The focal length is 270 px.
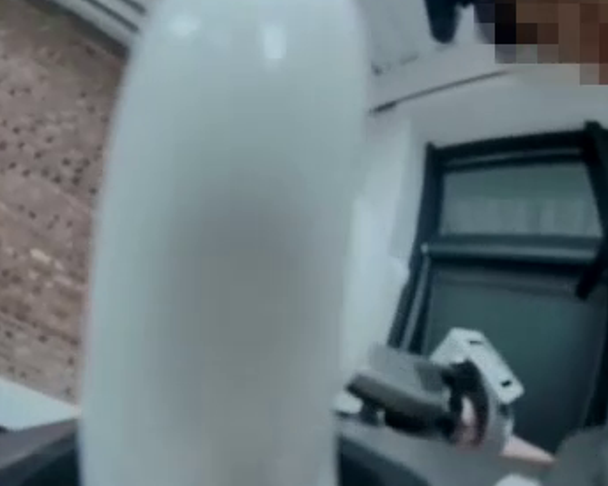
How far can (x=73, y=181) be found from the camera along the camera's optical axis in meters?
1.084

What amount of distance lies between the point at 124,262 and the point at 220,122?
0.151 feet

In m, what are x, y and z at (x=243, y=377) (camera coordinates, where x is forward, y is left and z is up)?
(0.062, 0.014, -0.034)

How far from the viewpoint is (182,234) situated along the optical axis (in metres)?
0.062

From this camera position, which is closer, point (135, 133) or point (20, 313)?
point (135, 133)

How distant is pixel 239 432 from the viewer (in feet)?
0.197

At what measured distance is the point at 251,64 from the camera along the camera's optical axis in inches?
2.90

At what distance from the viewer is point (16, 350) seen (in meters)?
0.750

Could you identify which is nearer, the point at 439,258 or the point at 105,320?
the point at 105,320

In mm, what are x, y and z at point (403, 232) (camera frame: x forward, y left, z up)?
(1276, -455, 53)

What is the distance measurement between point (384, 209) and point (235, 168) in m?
1.253

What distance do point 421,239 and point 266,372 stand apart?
4.666 ft

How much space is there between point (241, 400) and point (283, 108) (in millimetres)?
82

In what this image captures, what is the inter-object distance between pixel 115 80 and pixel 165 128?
1931 millimetres

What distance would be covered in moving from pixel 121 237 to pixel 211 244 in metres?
0.025

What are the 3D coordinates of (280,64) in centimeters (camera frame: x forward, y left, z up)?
(7.8, 0.4, 5.5)

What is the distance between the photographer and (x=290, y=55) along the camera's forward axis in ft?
0.264

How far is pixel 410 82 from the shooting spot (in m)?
1.494

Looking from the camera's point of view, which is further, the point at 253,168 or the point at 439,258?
the point at 439,258

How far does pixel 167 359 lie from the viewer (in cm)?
5.6

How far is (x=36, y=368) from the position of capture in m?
0.816
